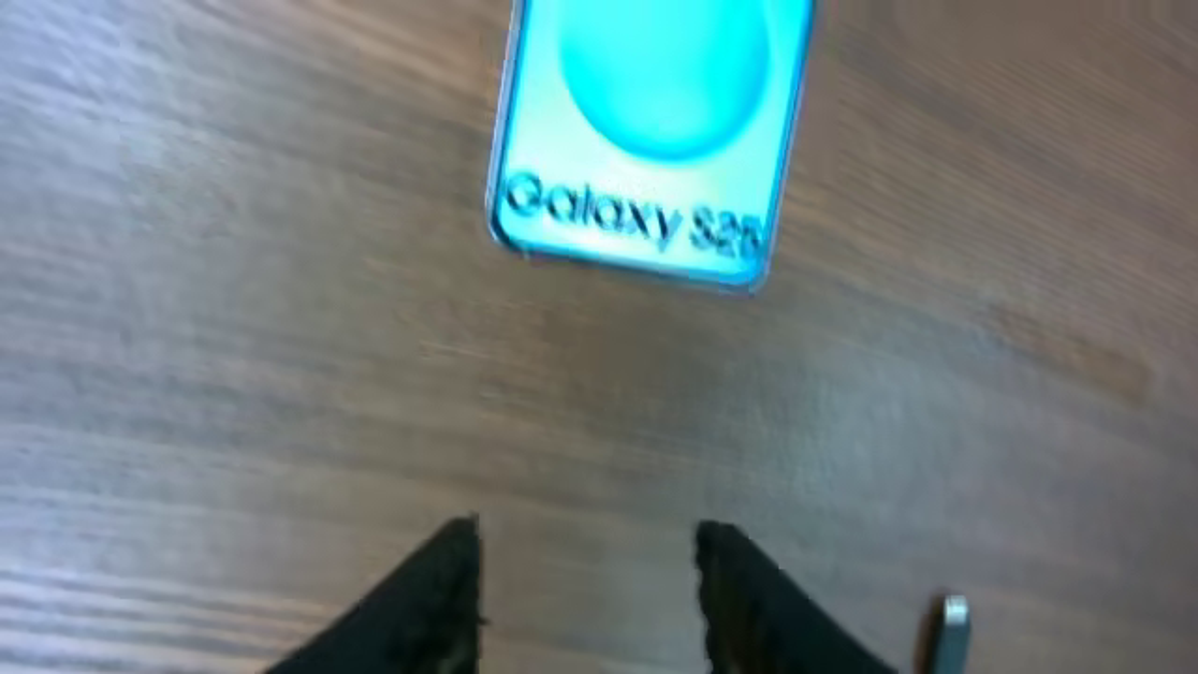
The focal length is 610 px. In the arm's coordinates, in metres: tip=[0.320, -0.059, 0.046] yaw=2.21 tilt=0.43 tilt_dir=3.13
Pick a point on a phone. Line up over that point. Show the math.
Phone: at (656, 131)
Going straight down, the gripper lands at: (533, 445)
Offset right in the image ≈ 0.028 m
Offset up in the image ≈ 0.076 m
Image right, in the arm's axes = (cos(yaw), sin(yaw)) = (cos(2.21), sin(2.21)) = (-0.597, 0.803)
Image up, in the arm's axes = (-sin(yaw), cos(yaw)) = (-0.803, -0.597)
Move = offset right × image right + offset up × image up = 0.028 × (-0.597, 0.803) + 0.076 × (-0.803, -0.597) = (-0.078, -0.023) m
New position = tip + move = (0.320, -0.059) + (-0.078, -0.023) = (0.242, -0.082) m
Distance to move = √((-0.078)² + (-0.023)²) = 0.081 m
Lined up before moving (within 0.02 m)? 0.081 ≥ 0.02, so no
